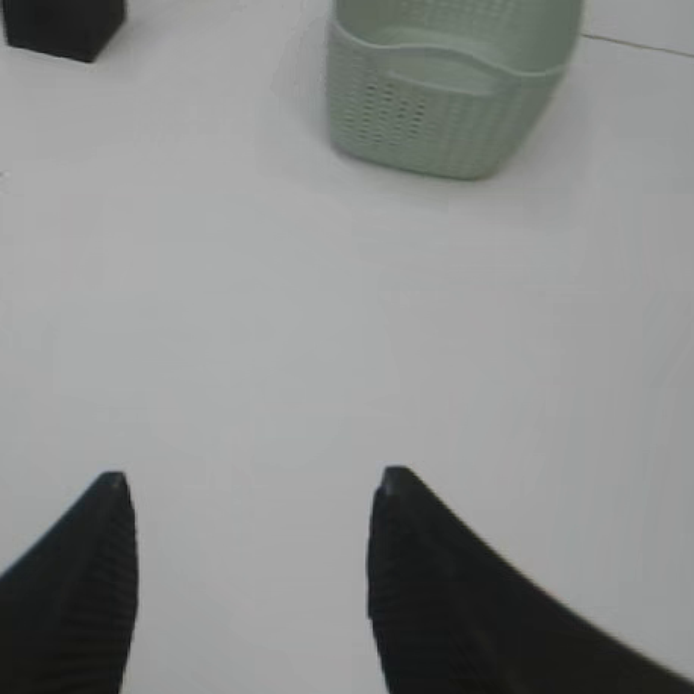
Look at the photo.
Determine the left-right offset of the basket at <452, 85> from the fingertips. Right 0.128m.
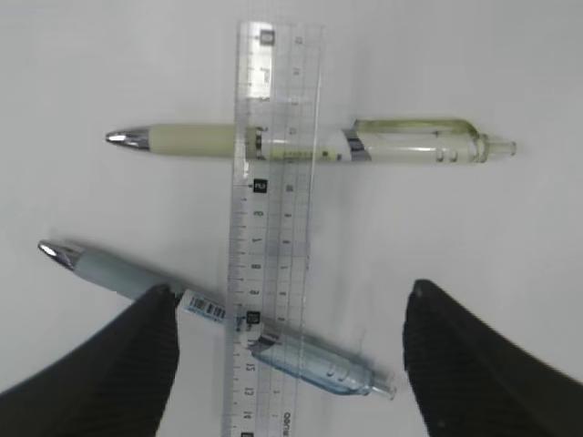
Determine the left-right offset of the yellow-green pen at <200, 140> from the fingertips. Left 0.031m.
